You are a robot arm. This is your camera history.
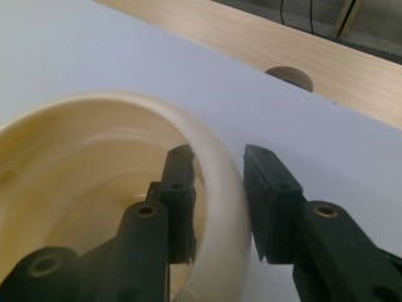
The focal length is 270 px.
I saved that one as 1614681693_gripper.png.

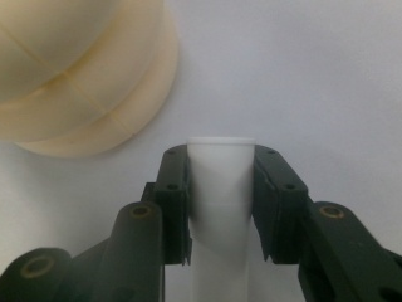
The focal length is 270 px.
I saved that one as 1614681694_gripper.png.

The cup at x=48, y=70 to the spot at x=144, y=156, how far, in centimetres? 7.7
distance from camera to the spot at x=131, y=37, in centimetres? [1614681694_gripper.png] 8.8
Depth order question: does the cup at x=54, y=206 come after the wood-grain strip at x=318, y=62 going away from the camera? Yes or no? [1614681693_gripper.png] no
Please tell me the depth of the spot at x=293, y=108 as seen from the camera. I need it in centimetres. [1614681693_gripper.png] 21.7
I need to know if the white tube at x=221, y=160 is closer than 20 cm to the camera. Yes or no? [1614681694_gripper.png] yes
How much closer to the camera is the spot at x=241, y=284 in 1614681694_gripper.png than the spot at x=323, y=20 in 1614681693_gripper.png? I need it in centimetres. 127.3
